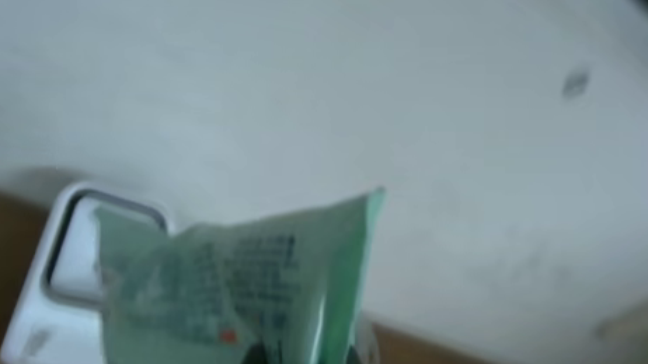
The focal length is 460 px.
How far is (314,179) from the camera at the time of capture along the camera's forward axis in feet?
1.308

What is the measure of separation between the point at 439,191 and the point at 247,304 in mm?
336

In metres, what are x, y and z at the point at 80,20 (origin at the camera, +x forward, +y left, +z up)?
(0.294, 0.160, 0.106)

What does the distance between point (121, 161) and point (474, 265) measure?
367 millimetres

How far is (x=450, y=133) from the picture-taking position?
36.8 cm

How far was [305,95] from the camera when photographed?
0.340 metres

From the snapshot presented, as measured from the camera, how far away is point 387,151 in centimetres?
37.9

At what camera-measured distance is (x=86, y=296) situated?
0.998 feet

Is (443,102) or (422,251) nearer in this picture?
(443,102)

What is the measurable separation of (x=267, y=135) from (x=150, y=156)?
10.0 cm

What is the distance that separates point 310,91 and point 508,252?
282 millimetres

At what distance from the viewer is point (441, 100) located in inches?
13.59

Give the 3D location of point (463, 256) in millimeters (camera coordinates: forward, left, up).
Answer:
(481, -145, -79)

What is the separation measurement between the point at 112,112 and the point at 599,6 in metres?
0.344

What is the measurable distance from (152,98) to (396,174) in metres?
0.207

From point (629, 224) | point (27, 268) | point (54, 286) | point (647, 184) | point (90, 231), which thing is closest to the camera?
point (54, 286)

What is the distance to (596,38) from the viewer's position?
316 mm

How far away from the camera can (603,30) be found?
0.312m

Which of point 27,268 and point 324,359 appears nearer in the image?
point 324,359

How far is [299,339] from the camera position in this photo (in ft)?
0.275

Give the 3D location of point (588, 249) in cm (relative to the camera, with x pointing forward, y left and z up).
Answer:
(47.9, -27.3, -7.1)

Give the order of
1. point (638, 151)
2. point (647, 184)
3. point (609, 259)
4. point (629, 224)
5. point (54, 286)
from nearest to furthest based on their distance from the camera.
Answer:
point (54, 286) < point (638, 151) < point (647, 184) < point (629, 224) < point (609, 259)

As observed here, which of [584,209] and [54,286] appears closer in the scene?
[54,286]
